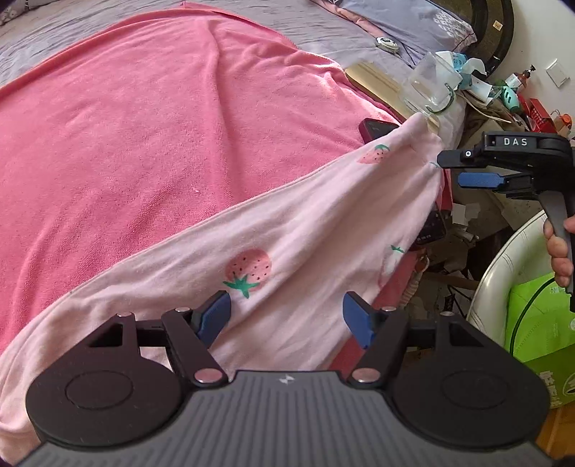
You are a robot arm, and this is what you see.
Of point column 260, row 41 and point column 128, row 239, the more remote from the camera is point column 260, row 41.
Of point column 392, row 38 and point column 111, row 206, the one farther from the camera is point column 392, row 38.
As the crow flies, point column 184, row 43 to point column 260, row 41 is 12 centimetres.
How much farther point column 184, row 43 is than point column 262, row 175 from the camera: 6 centimetres.
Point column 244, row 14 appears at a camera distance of 39 centimetres.
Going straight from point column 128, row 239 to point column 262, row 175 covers 12 centimetres.
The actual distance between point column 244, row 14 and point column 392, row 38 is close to 38 centimetres.
